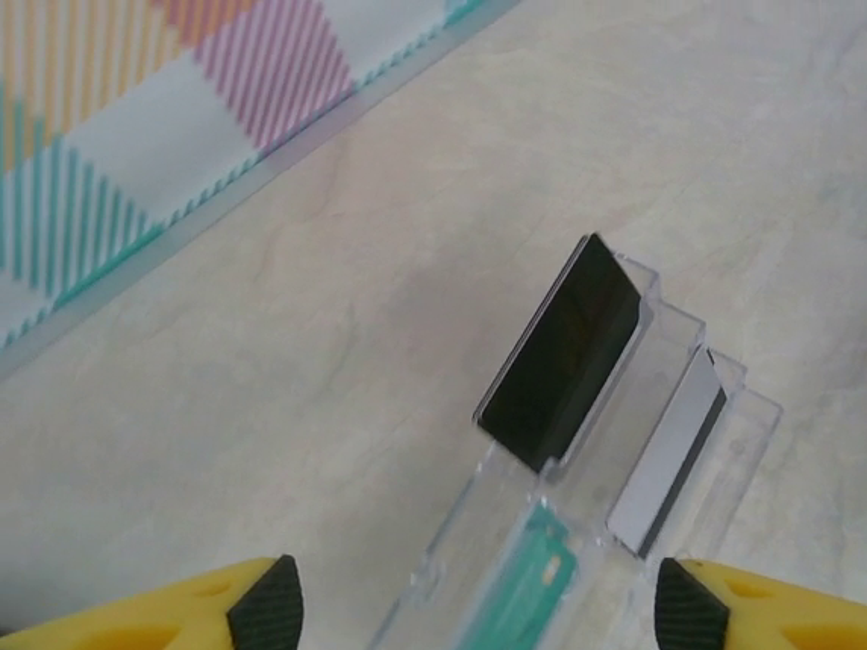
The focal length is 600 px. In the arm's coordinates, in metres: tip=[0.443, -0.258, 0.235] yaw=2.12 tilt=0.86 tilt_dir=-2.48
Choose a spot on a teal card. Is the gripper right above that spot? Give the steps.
Teal card: pixel (505, 635)
Where the gripper would land: (526, 602)
Offset right in the image ≈ -0.008 m
Offset up in the image ≈ -0.011 m
Image right, in the arm's axes = (cos(yaw), sin(yaw)) = (cos(2.12), sin(2.12)) = (-0.522, 0.853)
Image up, in the arm's axes = (-sin(yaw), cos(yaw)) = (-0.853, -0.522)
Move = offset right × image right + offset up × image up = -0.008 × (-0.522, 0.853) + (-0.011) × (-0.853, -0.522) = (0.014, -0.001) m
Goal = tip + move = (0.443, -0.258) + (0.014, -0.001) = (0.457, -0.259) m
Distance to move = √(0.014² + (-0.001)²) = 0.014 m
Lined up (within 0.02 m)? 0.014 < 0.02, so yes
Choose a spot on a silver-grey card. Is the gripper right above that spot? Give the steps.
Silver-grey card: pixel (672, 455)
Where the gripper would land: (526, 602)
Offset right in the image ≈ 0.061 m
Offset up in the image ≈ 0.055 m
Image right, in the arm's axes = (cos(yaw), sin(yaw)) = (cos(2.12), sin(2.12)) = (-0.522, 0.853)
Image up, in the arm's axes = (-sin(yaw), cos(yaw)) = (-0.853, -0.522)
Move = offset right × image right + offset up × image up = 0.061 × (-0.522, 0.853) + 0.055 × (-0.853, -0.522) = (-0.079, 0.023) m
Goal = tip + move = (0.443, -0.258) + (-0.079, 0.023) = (0.364, -0.235) m
Distance to move = √((-0.079)² + 0.023²) = 0.082 m
Lined up (within 0.02 m)? 0.082 ≥ 0.02, so no
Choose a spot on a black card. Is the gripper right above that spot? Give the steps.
Black card: pixel (567, 356)
Where the gripper would land: (526, 602)
Offset right in the image ≈ 0.020 m
Offset up in the image ≈ 0.086 m
Image right, in the arm's axes = (cos(yaw), sin(yaw)) = (cos(2.12), sin(2.12)) = (-0.522, 0.853)
Image up, in the arm's axes = (-sin(yaw), cos(yaw)) = (-0.853, -0.522)
Move = offset right × image right + offset up × image up = 0.020 × (-0.522, 0.853) + 0.086 × (-0.853, -0.522) = (-0.084, -0.028) m
Goal = tip + move = (0.443, -0.258) + (-0.084, -0.028) = (0.359, -0.286) m
Distance to move = √((-0.084)² + (-0.028)²) = 0.089 m
Lined up (within 0.02 m)? 0.089 ≥ 0.02, so no
